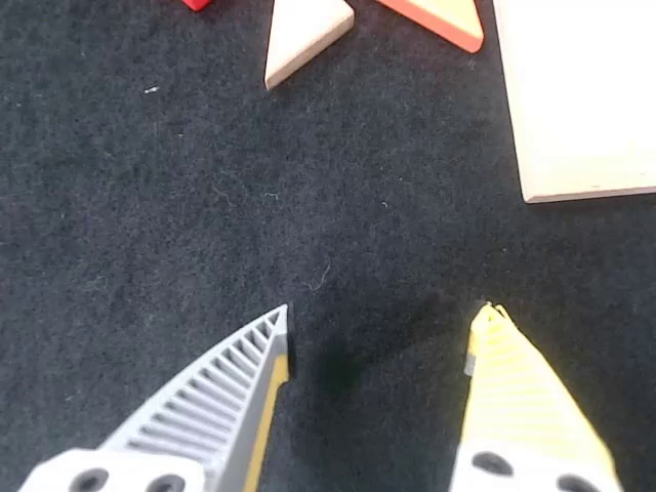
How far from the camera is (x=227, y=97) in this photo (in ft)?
0.482

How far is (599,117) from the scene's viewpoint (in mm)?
139

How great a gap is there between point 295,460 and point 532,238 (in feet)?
0.294

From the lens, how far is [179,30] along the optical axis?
0.150 metres

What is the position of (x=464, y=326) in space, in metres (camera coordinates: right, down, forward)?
(0.041, 0.024, 0.128)

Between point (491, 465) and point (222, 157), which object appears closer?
point (491, 465)

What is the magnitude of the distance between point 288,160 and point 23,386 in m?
0.103

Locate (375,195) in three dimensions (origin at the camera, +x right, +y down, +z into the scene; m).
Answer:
(0.017, -0.013, 0.134)

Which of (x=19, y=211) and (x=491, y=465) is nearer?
(x=491, y=465)

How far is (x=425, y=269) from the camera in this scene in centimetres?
13.1

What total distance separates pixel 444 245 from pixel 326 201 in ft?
0.117

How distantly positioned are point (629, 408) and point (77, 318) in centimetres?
15.7

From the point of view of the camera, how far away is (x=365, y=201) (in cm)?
13.4

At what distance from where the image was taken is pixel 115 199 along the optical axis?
14.4 cm

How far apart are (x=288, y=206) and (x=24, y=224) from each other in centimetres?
8.3

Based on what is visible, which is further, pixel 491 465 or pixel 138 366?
pixel 138 366

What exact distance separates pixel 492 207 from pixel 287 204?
0.193 feet

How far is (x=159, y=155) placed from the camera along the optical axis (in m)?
0.145

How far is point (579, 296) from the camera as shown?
12.9 cm

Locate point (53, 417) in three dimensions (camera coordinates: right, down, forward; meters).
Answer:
(-0.077, 0.052, 0.136)

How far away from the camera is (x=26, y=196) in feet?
0.478
